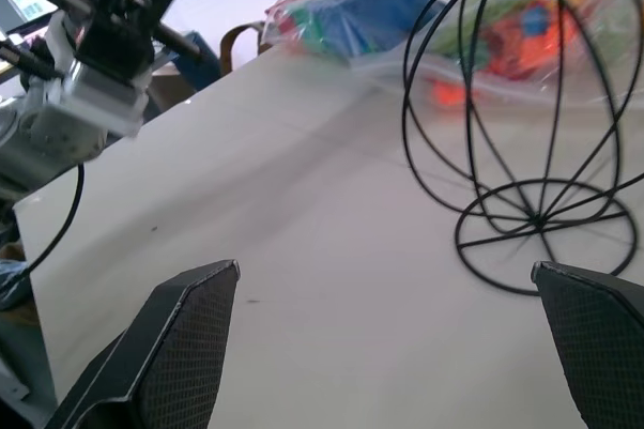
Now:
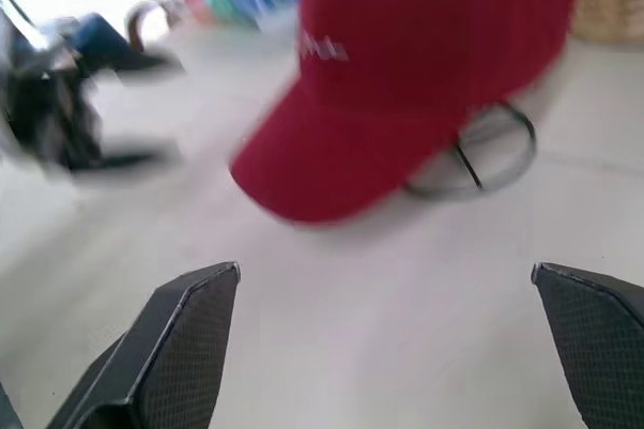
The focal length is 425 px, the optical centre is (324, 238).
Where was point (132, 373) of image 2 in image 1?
on the gripper
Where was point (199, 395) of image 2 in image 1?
on the gripper
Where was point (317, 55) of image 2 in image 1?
moved
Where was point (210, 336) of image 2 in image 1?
on the gripper
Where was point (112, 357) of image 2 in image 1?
on the gripper
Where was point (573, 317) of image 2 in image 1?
on the gripper
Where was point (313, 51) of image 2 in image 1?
moved
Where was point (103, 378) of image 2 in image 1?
on the gripper
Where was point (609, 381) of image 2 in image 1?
on the gripper
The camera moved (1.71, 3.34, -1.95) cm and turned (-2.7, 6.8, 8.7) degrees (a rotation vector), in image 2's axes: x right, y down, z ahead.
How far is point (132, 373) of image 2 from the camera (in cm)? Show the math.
Match in image 1: it moves with the camera, so can't triangulate
Estimated depth ≈ 5.6 cm
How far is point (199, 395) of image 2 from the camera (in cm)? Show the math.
Match in image 1: it moves with the camera, so can't triangulate
Estimated depth ≈ 7.3 cm
